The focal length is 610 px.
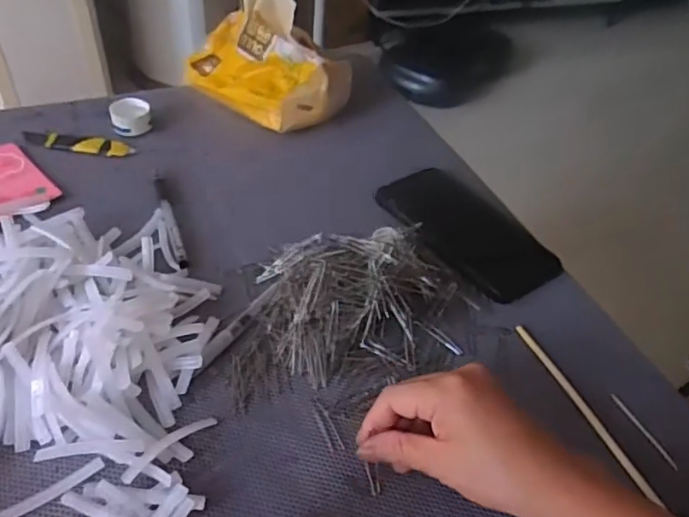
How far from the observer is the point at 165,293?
0.421m

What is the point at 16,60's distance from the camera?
176.7 centimetres

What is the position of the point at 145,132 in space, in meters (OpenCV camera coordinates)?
(-0.200, -0.123, 0.628)

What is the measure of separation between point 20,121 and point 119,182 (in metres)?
0.143

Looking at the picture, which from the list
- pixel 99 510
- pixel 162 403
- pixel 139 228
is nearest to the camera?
pixel 99 510

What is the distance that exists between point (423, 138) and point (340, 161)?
8.9 cm

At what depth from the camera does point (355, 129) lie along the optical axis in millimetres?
650

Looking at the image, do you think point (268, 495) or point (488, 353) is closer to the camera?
point (268, 495)

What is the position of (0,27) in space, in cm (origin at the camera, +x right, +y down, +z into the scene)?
(-92.2, -60.7, 171.2)

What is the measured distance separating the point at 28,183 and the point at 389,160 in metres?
0.329

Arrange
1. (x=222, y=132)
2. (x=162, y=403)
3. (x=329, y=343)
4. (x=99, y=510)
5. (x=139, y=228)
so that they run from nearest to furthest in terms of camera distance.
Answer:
(x=99, y=510), (x=162, y=403), (x=329, y=343), (x=139, y=228), (x=222, y=132)

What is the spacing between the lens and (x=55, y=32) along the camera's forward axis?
177.0 centimetres

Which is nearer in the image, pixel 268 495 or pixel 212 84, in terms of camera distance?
pixel 268 495

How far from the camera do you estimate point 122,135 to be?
0.618 meters

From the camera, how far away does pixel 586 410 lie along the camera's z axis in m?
0.408

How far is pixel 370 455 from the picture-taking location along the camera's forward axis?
33.6cm

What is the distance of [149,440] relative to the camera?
35.6cm

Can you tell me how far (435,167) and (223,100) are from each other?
0.759ft

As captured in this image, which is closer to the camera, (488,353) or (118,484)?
(118,484)

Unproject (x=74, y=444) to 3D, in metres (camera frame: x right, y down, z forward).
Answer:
(-0.162, 0.112, 0.352)

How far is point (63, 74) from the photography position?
1.827 metres

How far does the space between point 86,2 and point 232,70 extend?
135.0 centimetres

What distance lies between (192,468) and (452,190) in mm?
362
